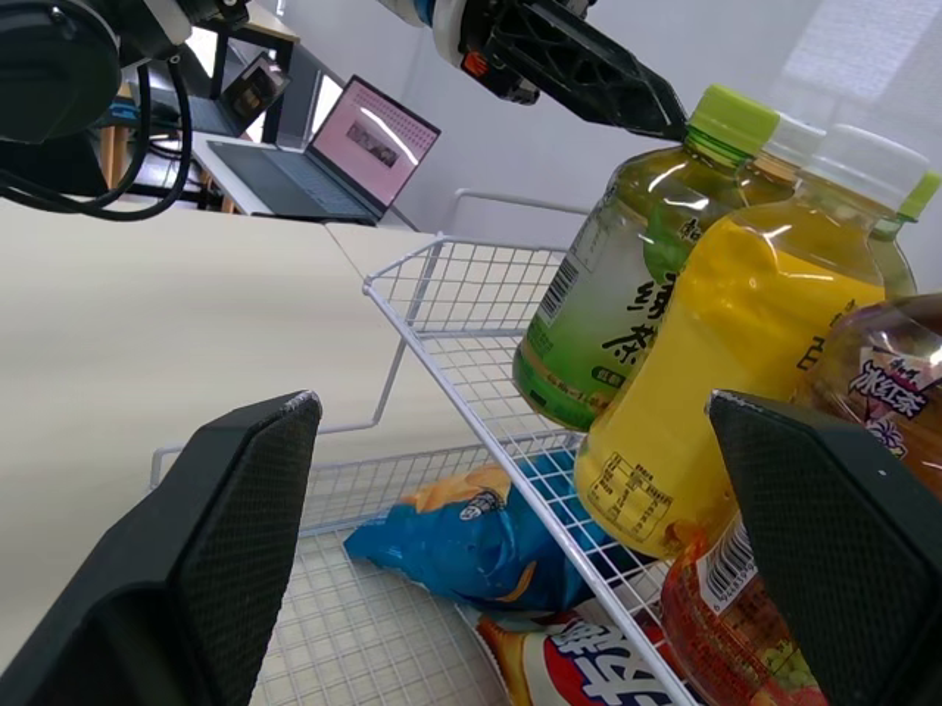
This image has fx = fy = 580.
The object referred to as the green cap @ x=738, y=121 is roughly 2.7 centimeters long.
